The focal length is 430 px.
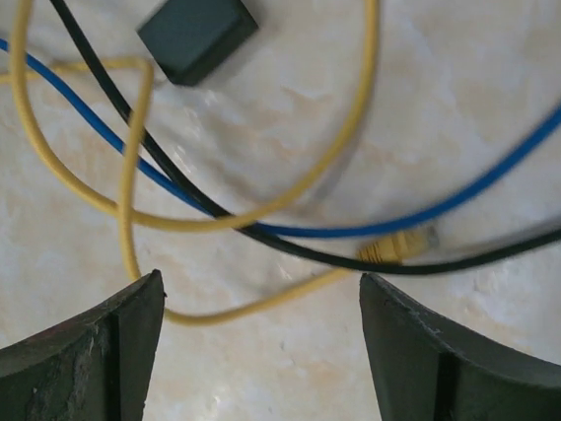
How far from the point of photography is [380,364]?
0.398 feet

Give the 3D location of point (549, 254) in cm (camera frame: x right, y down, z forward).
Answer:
(12.7, 2.1, 20.1)

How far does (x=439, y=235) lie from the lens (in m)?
0.214

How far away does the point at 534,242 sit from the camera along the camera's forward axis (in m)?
0.194

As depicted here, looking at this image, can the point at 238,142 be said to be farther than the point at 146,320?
Yes

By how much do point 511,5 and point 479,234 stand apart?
10.3 cm

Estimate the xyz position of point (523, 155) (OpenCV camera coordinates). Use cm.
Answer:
(10.9, -2.5, 19.3)

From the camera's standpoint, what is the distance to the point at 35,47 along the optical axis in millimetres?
263

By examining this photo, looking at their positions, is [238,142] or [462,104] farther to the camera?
[238,142]

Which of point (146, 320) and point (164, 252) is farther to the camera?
point (164, 252)

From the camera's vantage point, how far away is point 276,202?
208 millimetres

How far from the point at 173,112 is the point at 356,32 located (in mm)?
109

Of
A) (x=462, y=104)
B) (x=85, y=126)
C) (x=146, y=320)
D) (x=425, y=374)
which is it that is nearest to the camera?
(x=425, y=374)

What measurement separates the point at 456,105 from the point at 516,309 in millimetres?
103

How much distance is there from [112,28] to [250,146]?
10.7 centimetres

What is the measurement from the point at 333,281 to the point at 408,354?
0.136 metres

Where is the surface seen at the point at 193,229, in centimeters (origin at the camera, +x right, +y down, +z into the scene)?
(-4.2, 0.9, 20.4)

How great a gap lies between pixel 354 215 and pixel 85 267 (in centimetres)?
18.6

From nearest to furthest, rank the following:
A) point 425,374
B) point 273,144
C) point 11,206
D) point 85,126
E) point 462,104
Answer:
point 425,374, point 462,104, point 273,144, point 85,126, point 11,206

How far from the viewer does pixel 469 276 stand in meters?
0.213

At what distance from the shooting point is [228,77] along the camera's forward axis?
0.231 m

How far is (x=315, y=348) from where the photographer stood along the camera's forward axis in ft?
0.808

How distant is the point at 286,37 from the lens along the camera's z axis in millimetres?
218
